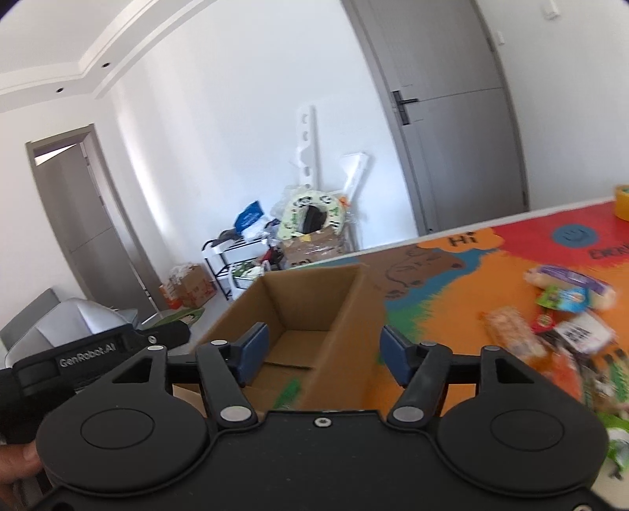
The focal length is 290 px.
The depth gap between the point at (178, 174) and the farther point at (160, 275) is 1.3 feet.
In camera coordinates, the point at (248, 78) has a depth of 5.7 feet.
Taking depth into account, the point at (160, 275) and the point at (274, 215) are 5.1 feet apart.
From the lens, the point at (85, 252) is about 6.5 feet away.
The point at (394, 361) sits 0.3 feet from the camera.
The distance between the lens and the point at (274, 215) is 6.1 feet.
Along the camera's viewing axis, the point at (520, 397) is 0.2 feet out.
